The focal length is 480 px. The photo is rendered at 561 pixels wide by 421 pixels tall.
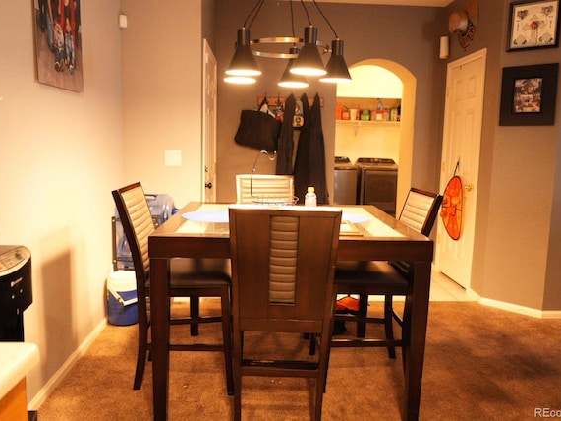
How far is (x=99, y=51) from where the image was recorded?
2.97 m

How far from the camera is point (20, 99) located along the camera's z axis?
1985 millimetres

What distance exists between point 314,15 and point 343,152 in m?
3.07

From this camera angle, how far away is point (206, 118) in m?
3.85

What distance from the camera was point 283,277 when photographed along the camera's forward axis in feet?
6.20

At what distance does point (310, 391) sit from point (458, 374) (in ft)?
2.79

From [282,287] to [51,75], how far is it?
4.78ft

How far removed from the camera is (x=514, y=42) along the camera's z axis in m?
3.47

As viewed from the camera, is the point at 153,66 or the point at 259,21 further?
the point at 259,21

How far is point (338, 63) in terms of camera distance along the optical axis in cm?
241

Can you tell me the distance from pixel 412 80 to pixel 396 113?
250 cm

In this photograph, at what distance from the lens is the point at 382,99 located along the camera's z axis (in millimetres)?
7442

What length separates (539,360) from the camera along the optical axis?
282 cm

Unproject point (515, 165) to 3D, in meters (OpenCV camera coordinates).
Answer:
(1.74, -0.33, 3.56)

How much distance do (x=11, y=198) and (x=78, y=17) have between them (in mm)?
1157

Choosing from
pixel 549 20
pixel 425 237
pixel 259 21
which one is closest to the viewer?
pixel 425 237

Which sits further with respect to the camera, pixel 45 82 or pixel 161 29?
pixel 161 29

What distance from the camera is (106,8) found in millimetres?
3078

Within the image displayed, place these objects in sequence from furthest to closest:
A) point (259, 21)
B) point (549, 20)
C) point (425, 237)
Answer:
1. point (259, 21)
2. point (549, 20)
3. point (425, 237)

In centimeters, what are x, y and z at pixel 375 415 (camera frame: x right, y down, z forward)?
(44, 94, 222)

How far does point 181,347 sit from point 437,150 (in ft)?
11.4

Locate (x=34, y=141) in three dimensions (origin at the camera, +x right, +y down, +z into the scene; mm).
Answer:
(-1079, -304, 2125)

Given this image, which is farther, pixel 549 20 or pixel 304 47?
pixel 549 20
